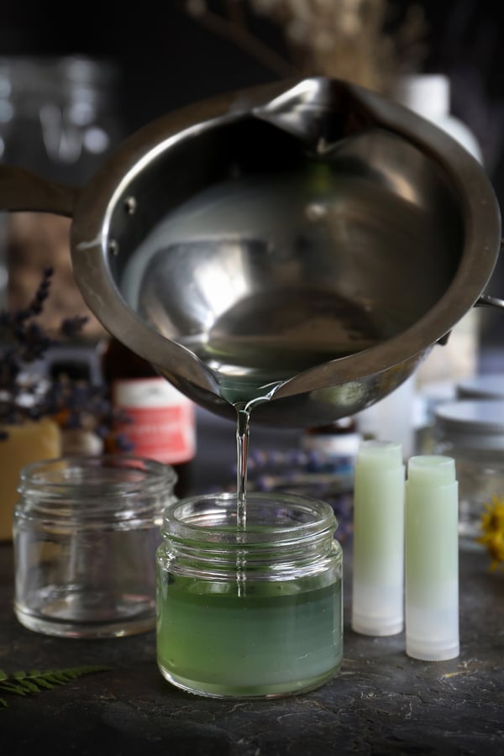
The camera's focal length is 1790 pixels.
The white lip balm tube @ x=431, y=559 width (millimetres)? 16 millimetres
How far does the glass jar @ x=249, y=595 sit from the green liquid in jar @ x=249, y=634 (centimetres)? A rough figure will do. 1 centimetre
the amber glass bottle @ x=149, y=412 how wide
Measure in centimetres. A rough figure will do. 4 centimetres
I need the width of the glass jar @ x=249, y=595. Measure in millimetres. 54 millimetres
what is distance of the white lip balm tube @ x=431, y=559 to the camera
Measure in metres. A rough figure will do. 0.55 metres
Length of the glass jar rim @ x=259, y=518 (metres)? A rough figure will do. 0.05 metres
